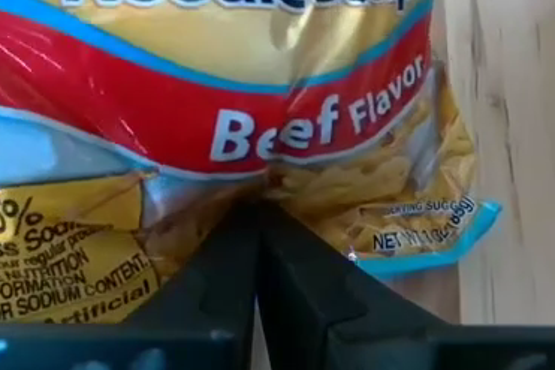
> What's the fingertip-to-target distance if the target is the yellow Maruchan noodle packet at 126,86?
Approximately 51mm.
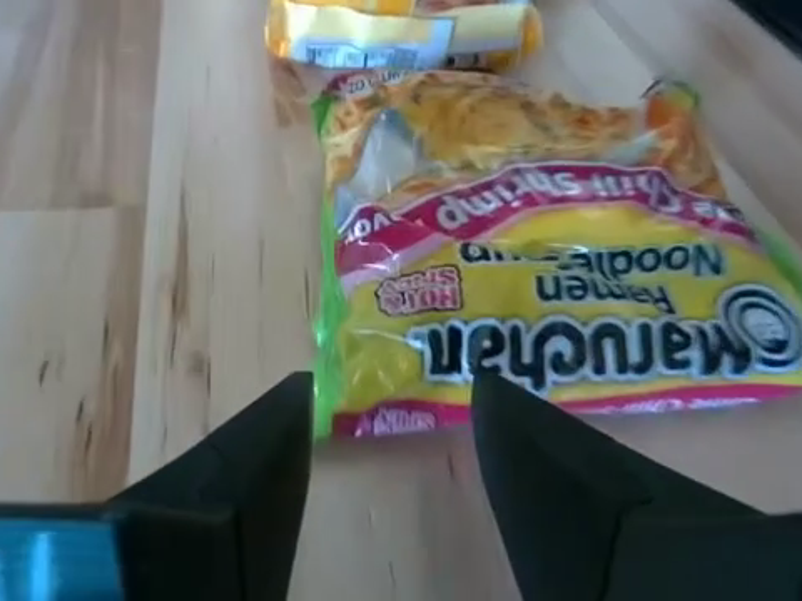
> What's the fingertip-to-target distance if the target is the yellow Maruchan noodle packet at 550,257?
Approximately 50mm.
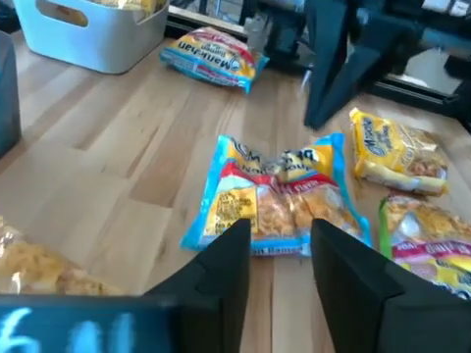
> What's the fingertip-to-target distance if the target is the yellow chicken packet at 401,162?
Approximately 299mm.
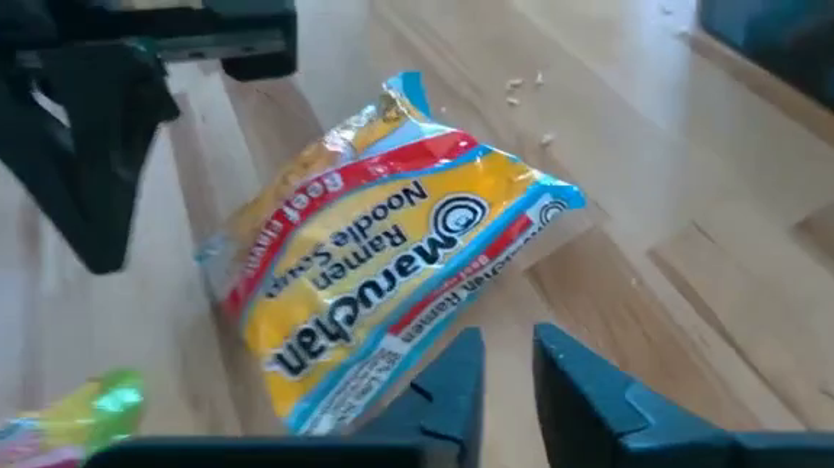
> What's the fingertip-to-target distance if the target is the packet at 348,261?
Approximately 82mm.
